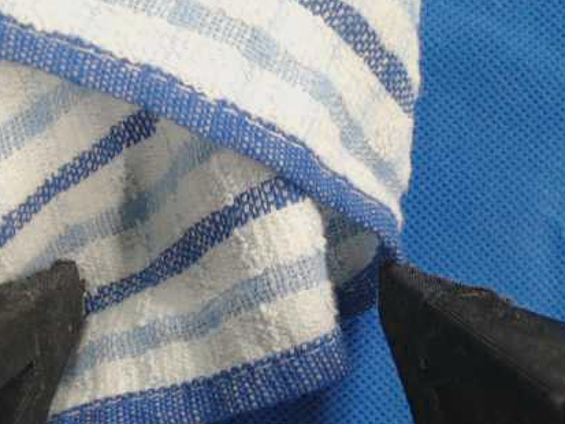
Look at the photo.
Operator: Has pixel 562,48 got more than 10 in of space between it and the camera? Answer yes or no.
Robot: no
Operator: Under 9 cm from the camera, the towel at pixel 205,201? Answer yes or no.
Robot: no
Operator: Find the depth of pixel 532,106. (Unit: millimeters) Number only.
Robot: 195
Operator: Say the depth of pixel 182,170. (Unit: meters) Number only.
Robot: 0.139
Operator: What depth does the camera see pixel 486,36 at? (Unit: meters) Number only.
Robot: 0.196
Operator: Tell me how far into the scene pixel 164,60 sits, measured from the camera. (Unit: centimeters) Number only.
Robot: 12.8
